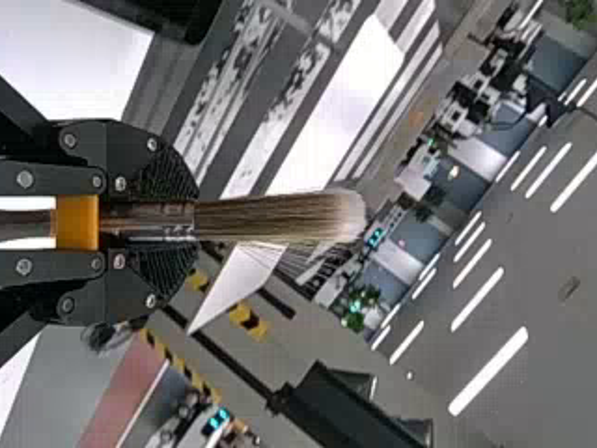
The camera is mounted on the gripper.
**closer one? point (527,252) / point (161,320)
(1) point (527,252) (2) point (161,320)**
2

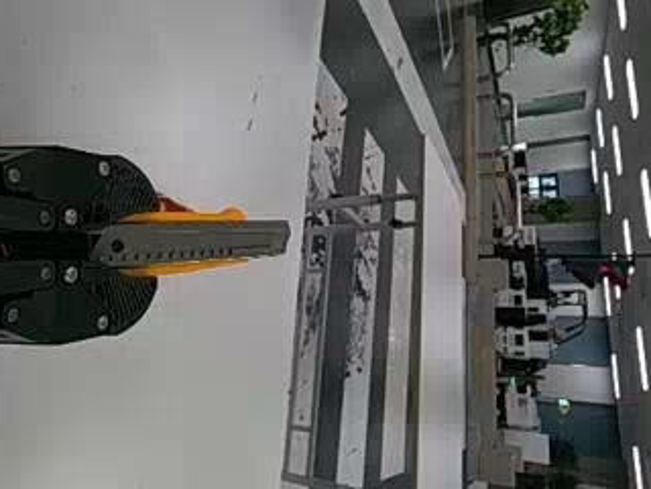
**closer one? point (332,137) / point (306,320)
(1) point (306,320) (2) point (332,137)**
1

